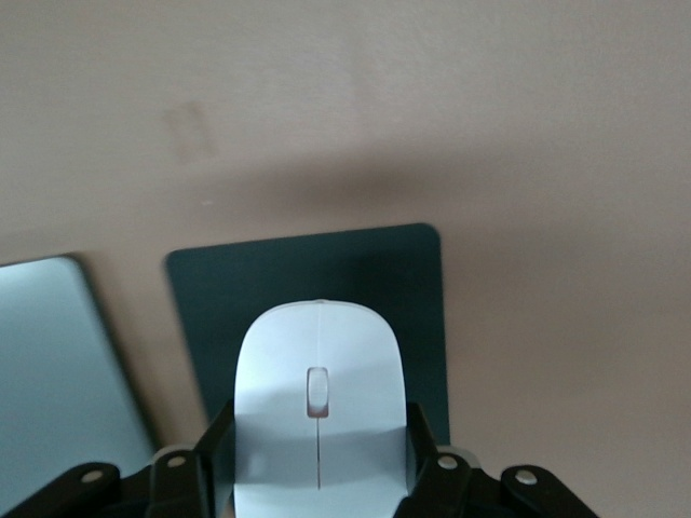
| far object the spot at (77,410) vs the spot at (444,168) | the spot at (77,410) |
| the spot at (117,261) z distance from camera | 248mm |
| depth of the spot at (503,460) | 291mm |
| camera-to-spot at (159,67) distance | 213mm |
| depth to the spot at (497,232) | 239mm |
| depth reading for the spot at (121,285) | 252mm |
